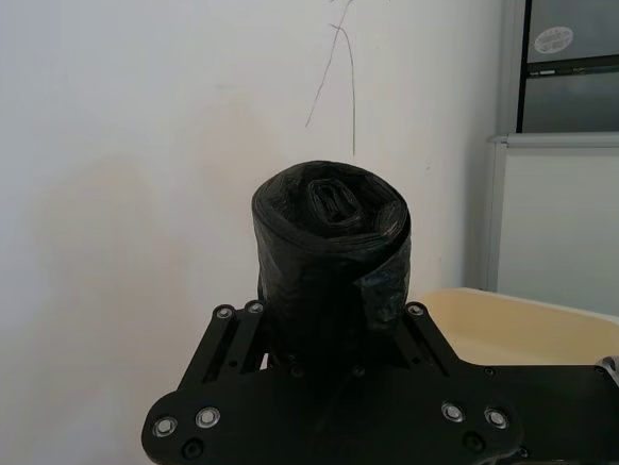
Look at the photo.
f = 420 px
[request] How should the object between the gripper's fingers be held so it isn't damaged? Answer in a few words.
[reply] Gently but firmly, around its sides.
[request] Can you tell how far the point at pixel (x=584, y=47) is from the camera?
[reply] 103.1 centimeters
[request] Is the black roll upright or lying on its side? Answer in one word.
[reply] Upright
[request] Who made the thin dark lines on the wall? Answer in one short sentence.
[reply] The photo doesn't show who made them, so I can't tell.
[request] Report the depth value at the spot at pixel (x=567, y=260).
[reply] 80.9 centimeters
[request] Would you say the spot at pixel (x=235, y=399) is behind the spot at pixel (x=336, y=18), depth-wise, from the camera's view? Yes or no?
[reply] no
